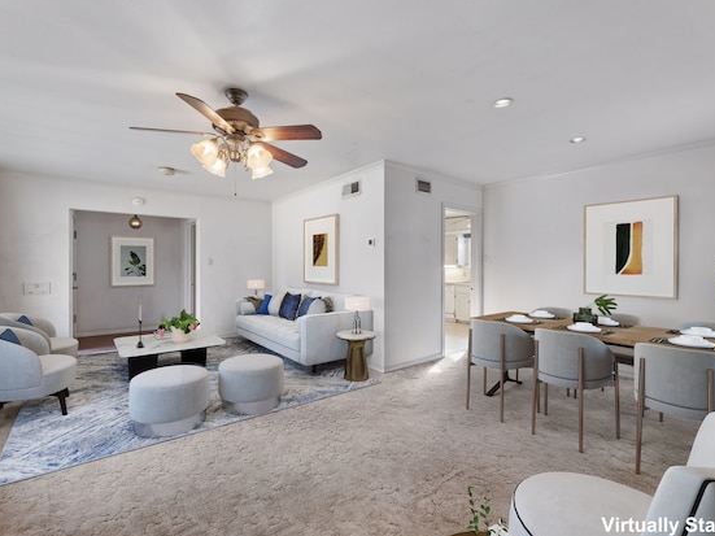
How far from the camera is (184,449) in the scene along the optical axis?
2.63 meters

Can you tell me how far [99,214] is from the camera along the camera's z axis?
6.77m

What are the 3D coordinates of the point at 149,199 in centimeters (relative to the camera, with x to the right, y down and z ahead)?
(-343, -113, 590)

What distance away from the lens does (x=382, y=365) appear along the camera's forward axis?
4572 millimetres

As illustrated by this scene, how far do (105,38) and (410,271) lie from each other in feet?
12.4

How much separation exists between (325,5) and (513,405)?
3596mm

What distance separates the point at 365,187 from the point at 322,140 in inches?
48.1

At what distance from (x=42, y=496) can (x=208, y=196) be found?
5.17 m

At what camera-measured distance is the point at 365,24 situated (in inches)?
77.6

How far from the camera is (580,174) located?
4.79 metres

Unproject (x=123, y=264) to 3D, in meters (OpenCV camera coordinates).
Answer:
(-4.62, -0.07, 7.05)

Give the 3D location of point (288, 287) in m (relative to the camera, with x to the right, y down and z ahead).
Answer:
(-1.28, 0.37, 6.69)

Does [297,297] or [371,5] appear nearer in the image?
[371,5]

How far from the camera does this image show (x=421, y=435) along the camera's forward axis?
2.91 metres

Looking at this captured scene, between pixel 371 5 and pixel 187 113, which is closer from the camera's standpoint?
pixel 371 5

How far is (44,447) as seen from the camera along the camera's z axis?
2618 millimetres

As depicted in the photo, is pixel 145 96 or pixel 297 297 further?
pixel 297 297

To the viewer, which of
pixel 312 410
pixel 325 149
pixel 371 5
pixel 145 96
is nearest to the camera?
pixel 371 5

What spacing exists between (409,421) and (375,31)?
2921mm

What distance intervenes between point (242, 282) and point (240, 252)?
57cm

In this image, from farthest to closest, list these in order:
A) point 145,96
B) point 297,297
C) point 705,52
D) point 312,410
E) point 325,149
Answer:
point 297,297, point 325,149, point 312,410, point 145,96, point 705,52

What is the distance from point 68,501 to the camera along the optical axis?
2.04 metres

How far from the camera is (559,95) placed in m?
2.80
